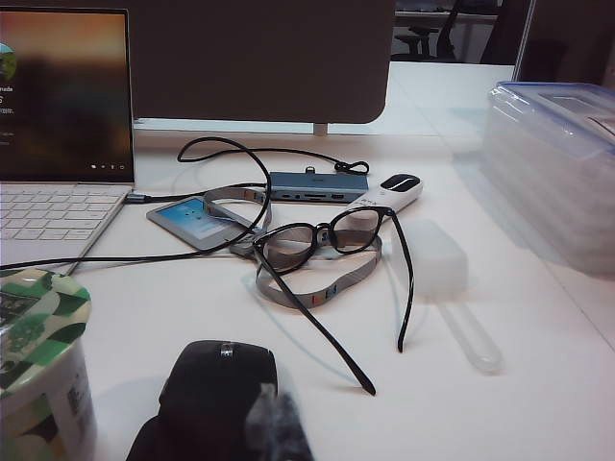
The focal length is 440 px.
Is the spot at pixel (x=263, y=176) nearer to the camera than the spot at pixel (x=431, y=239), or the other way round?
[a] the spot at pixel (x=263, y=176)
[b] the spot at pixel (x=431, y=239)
b
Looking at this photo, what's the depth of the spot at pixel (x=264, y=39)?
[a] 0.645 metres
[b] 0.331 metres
a
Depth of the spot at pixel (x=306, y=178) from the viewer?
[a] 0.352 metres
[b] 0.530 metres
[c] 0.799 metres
b
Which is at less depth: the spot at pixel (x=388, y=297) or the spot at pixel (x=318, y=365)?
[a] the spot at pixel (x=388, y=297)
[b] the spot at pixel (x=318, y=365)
b
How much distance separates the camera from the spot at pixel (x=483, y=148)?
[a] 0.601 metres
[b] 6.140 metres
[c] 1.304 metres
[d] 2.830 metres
a
